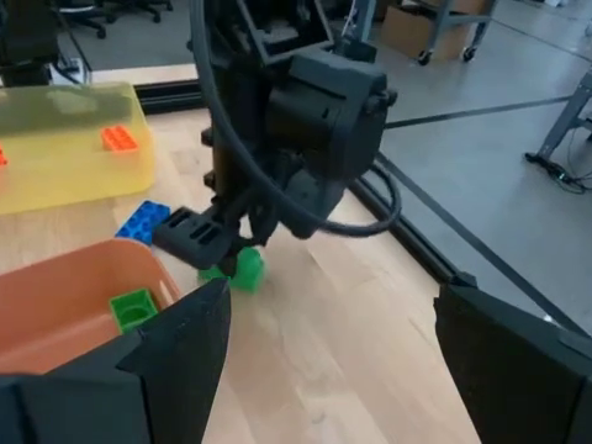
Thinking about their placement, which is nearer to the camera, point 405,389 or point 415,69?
point 405,389

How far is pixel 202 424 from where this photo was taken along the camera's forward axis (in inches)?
3.28

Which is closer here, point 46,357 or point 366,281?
point 46,357

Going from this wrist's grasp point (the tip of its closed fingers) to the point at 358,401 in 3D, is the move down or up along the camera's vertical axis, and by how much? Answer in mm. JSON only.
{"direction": "down", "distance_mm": 132}

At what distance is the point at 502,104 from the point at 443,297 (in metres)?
3.455

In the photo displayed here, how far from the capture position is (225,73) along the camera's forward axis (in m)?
0.261

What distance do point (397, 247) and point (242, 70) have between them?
0.997ft

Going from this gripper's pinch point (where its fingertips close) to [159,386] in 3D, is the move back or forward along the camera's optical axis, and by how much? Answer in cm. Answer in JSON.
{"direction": "back", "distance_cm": 4.7}

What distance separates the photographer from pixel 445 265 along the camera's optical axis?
44.5 centimetres

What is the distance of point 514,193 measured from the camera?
2168 mm

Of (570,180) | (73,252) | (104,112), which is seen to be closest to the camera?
(73,252)

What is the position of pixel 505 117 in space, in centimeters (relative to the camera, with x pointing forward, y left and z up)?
(287.3, -149.9, 74.9)

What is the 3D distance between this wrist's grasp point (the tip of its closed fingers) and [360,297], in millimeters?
318

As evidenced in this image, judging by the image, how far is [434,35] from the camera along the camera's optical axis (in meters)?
3.269

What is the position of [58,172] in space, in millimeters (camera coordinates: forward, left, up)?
(419, 253, 53)

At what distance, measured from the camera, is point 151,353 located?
2.52 inches

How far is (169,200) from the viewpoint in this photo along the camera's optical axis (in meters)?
0.488

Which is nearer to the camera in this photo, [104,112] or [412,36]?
[104,112]

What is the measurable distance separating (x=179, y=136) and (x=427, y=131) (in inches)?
88.73

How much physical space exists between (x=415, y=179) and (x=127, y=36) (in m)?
2.344

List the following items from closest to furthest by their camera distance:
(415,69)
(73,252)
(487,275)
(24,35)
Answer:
(73,252) < (24,35) < (487,275) < (415,69)

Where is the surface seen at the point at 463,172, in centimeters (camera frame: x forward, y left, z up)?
(225.9, -94.0, 28.2)

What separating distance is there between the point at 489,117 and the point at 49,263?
10.102 ft

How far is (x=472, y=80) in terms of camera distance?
131.19 inches

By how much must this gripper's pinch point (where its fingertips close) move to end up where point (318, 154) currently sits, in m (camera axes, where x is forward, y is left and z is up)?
(0.144, -0.005, 0.061)

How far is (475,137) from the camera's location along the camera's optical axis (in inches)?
101.91

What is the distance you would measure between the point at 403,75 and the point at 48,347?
3.347 m
